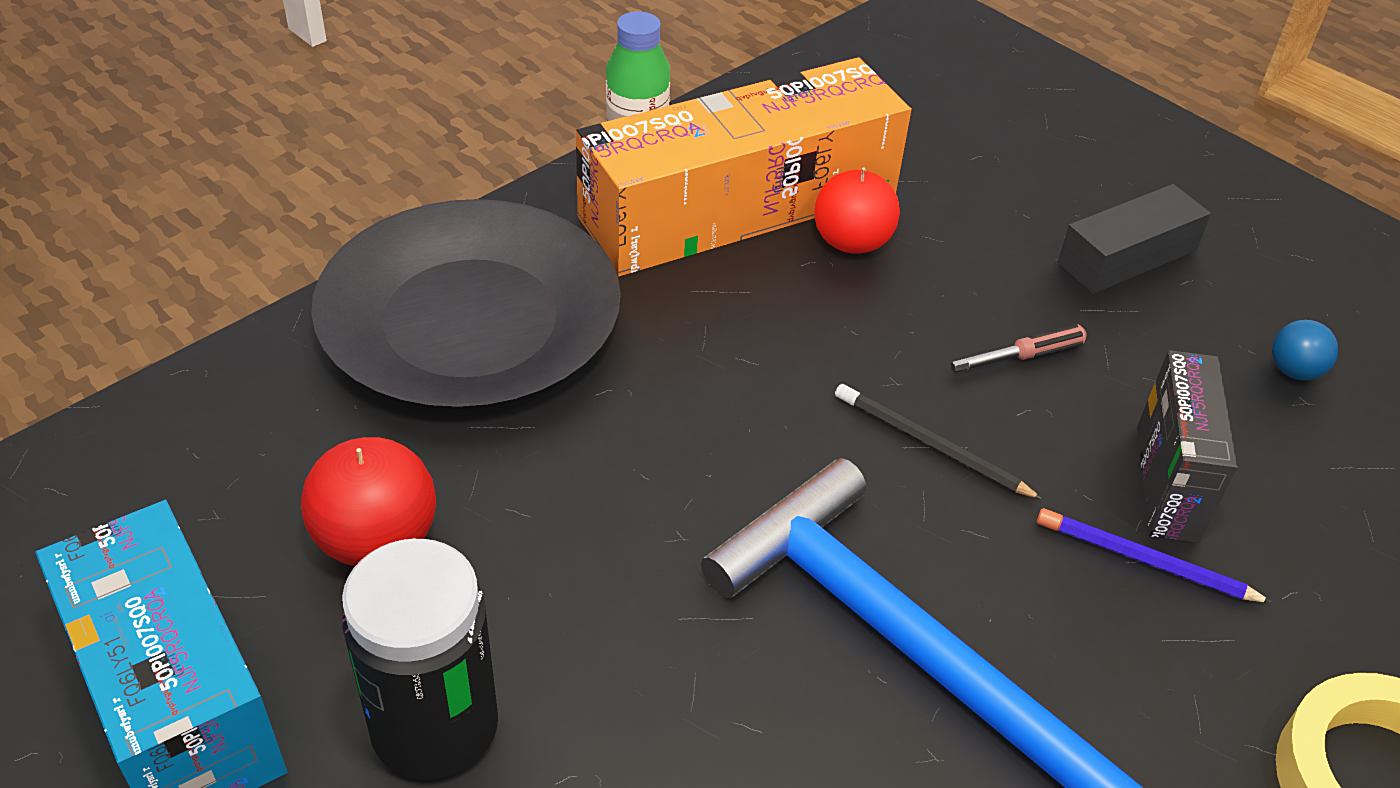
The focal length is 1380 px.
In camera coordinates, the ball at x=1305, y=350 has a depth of 89.0 centimetres.
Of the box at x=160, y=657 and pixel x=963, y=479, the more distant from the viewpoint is pixel x=963, y=479.
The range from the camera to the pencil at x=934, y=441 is 85.4 centimetres.
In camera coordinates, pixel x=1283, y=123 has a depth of 255.9 centimetres.
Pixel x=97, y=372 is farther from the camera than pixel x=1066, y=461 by 113.2 centimetres.
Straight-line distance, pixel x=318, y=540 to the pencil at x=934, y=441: 37.1 centimetres.
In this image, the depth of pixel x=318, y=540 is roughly 74.8 centimetres.
